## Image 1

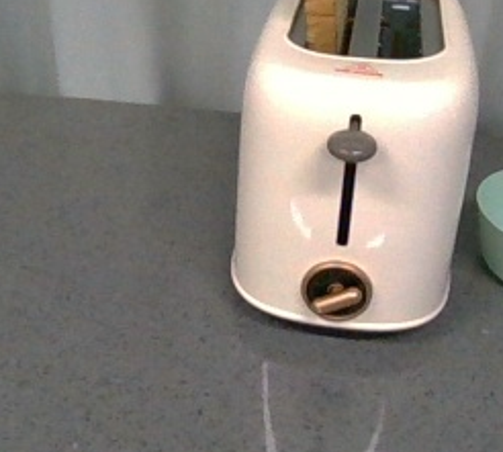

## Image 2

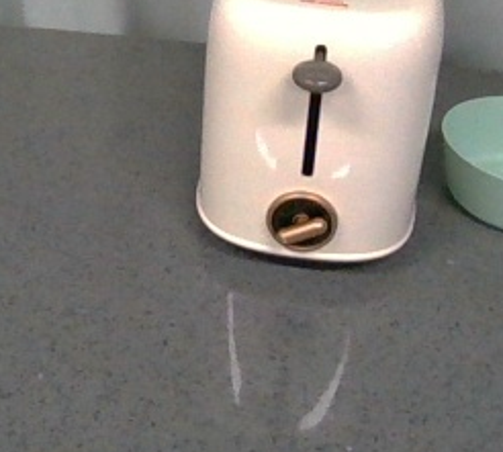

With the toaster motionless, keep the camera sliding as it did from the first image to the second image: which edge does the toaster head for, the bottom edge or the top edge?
the top edge
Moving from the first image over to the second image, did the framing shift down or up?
down
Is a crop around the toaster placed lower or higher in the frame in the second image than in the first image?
higher
